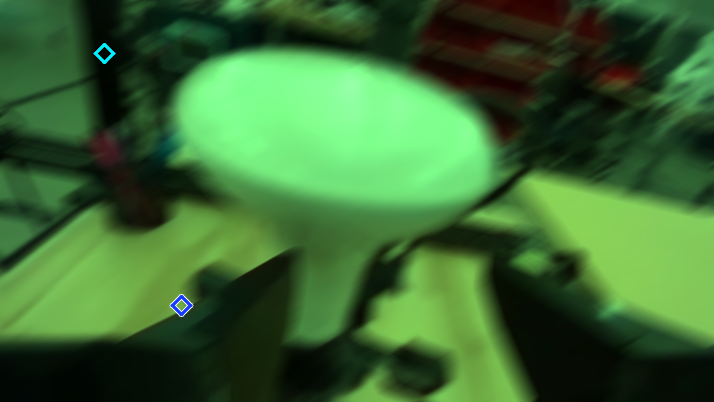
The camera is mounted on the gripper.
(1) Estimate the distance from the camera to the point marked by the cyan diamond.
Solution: 43.8 cm
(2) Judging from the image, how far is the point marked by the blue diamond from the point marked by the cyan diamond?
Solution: 32.2 cm
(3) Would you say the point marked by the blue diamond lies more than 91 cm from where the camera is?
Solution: nope
